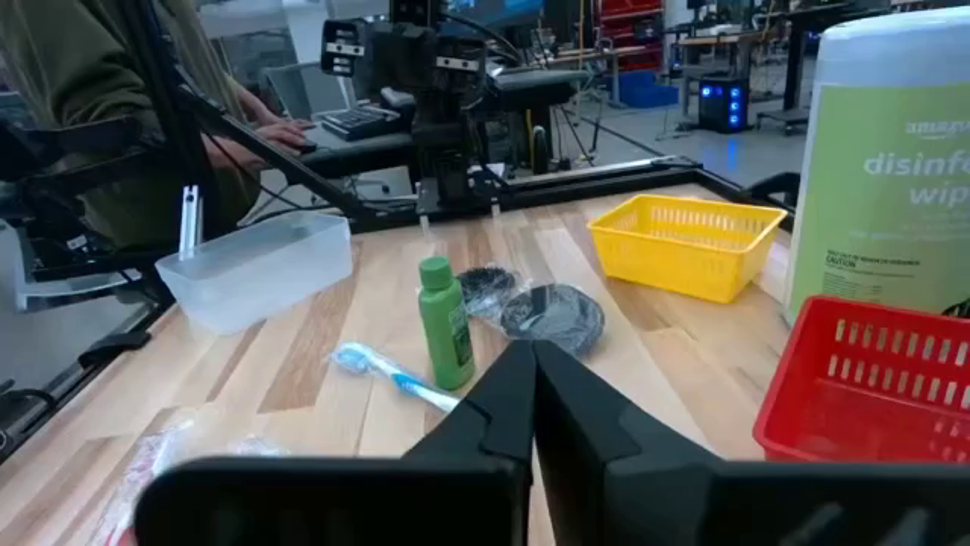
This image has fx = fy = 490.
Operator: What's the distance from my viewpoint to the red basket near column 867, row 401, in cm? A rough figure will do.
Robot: 30 cm
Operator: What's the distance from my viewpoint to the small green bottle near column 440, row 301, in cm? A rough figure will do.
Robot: 34 cm
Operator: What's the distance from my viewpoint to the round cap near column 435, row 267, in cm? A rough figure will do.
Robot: 34 cm
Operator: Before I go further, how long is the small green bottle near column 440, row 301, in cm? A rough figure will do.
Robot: 10 cm
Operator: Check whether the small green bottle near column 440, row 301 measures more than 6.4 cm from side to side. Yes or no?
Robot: no
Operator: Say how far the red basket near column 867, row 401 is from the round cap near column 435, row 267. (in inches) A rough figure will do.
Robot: 11 in
